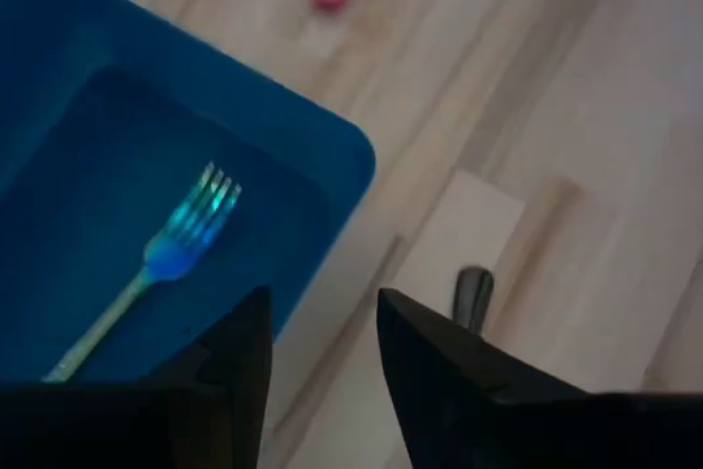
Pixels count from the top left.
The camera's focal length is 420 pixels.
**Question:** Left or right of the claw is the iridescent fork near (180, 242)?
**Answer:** I'm going with left.

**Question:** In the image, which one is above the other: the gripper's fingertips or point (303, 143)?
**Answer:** In the image, point (303, 143) is above the gripper's fingertips.

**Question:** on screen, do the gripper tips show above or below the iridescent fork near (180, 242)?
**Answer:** The gripper tips appear below the iridescent fork near (180, 242) in the camera image.

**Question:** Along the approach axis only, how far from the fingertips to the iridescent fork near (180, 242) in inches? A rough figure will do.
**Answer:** Approx. 4 inches.

